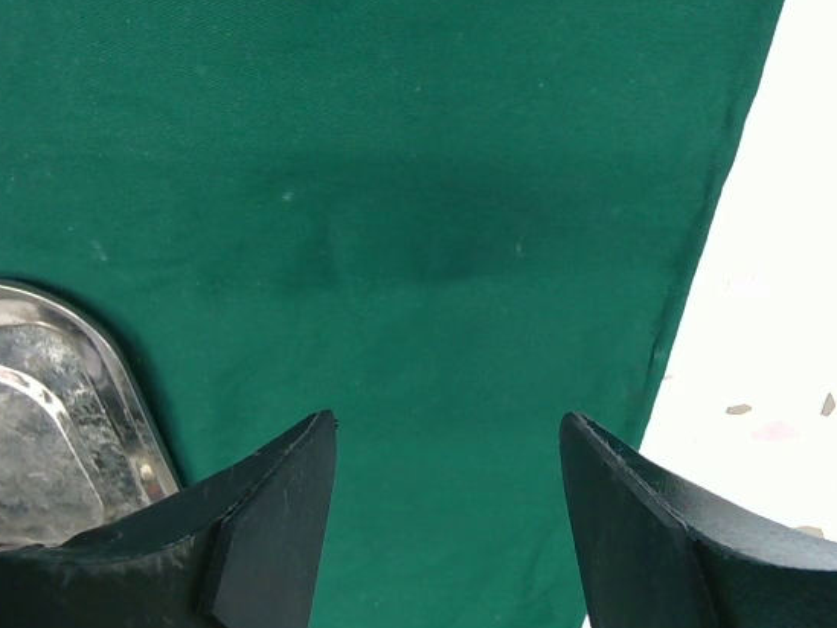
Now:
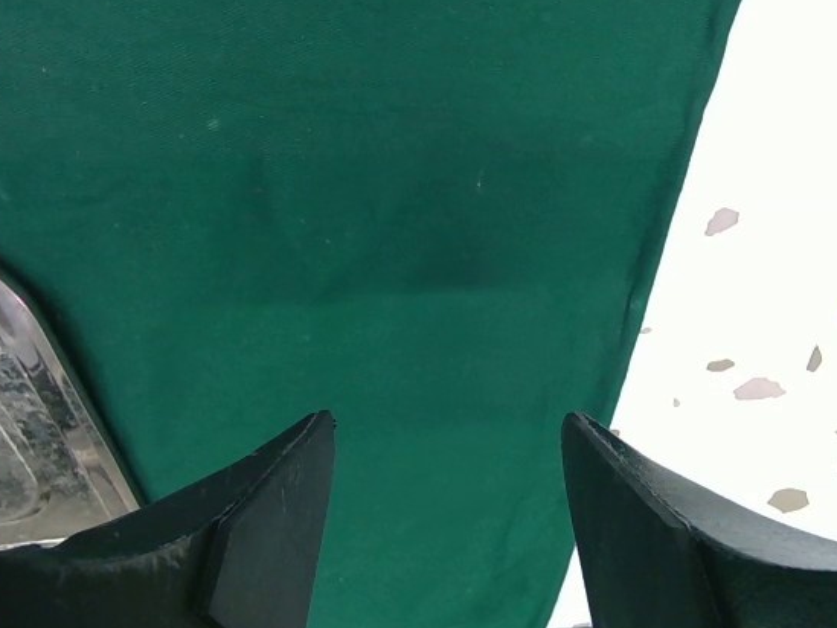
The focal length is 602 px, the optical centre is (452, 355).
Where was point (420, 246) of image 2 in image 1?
[464, 301]
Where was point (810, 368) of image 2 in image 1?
[824, 412]
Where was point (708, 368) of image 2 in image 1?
[727, 411]
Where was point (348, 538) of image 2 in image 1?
[385, 565]
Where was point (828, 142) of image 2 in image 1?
[836, 212]
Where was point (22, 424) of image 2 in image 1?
[95, 454]
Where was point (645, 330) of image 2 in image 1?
[668, 376]
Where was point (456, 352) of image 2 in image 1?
[493, 396]
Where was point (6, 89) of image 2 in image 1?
[114, 169]
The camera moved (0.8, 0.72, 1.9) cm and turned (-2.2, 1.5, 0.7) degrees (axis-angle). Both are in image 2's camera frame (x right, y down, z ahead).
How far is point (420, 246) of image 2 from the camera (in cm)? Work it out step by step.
Match in image 1: (464, 301)
Lens distortion: small
Corrected for the turn = (464, 301) rotated by (2.2, -1.5, -0.7) degrees = (447, 278)
Parallax in y = 278 - 246 = 32 px
Pixels from centre = 278 - 355 = -77 px
Depth = (focal length * move down - pixels from centre * move ahead) / parallax = (602 * 0.72 - (-77) * 1.9) / 32 = (433.44 - (-146.3)) / 32 = 579.74 / 32 = 18.1 cm
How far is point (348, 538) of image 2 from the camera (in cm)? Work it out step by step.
Match in image 1: (385, 565)
Lens distortion: small
Corrected for the turn = (385, 565) rotated by (2.2, -1.5, -0.7) degrees = (372, 541)
Parallax in x = 372 - 348 = 24 px
Pixels from centre = 372 - 452 = -80 px
Depth = (focal length * move right - pixels from centre * move ahead) / parallax = (602 * 0.8 - (-80) * 1.9) / 24 = (481.6 - (-152)) / 24 = 633.6 / 24 = 26.4 cm
